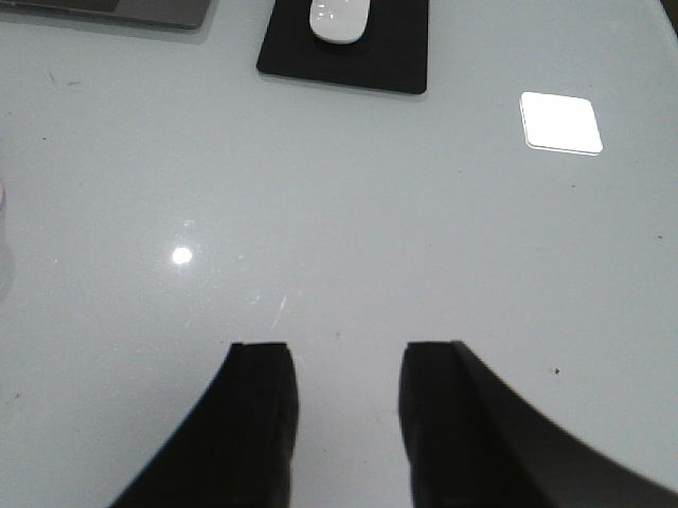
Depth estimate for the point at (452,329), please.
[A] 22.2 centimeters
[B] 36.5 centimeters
B
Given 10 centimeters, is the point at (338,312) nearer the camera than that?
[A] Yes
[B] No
B
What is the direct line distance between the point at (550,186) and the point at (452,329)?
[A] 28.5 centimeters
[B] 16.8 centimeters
B
